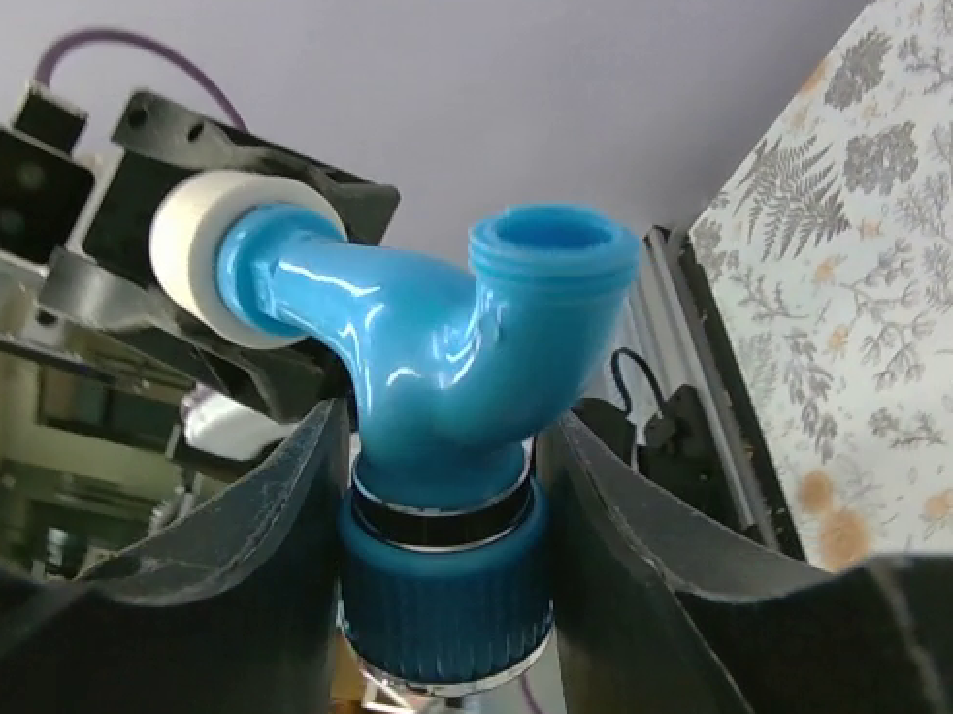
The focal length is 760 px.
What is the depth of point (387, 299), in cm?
10.9
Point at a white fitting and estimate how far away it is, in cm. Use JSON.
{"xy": [208, 202], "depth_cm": 16.5}
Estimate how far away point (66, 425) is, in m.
3.909
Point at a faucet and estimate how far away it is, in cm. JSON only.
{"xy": [466, 361], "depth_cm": 9.5}
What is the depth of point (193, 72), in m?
0.675
